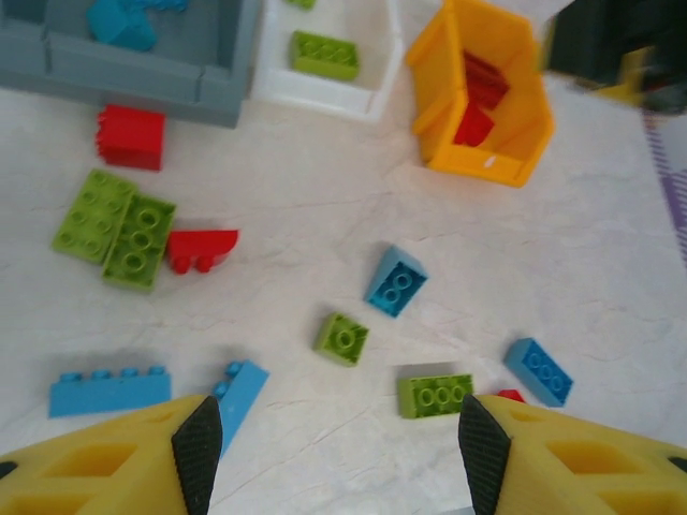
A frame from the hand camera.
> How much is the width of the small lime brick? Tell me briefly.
Around 36 mm, I'd say.
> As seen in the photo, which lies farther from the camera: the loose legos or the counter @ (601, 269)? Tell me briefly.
Farther: the counter
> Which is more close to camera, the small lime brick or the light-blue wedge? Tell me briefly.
The light-blue wedge is closest.
